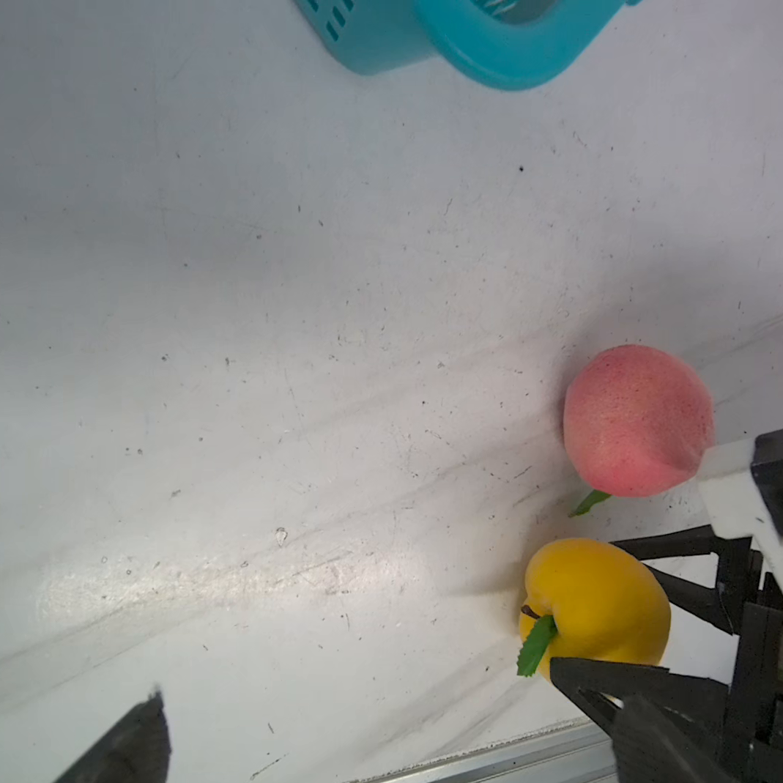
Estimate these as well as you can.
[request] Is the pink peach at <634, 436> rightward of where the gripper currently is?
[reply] yes
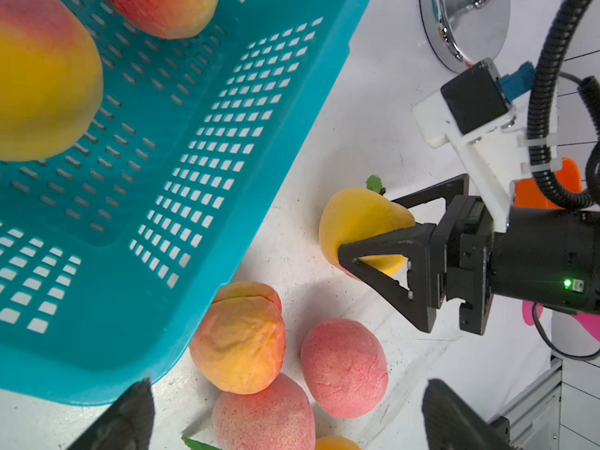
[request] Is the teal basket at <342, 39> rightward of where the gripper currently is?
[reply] yes
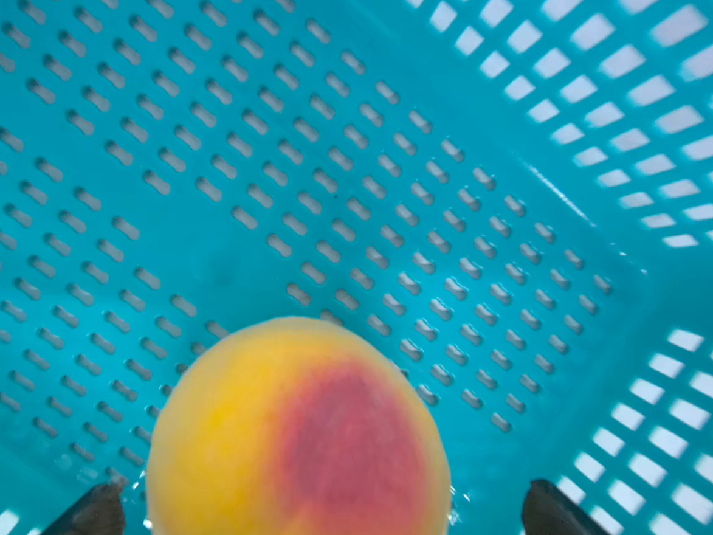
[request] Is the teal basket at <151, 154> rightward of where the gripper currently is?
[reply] no
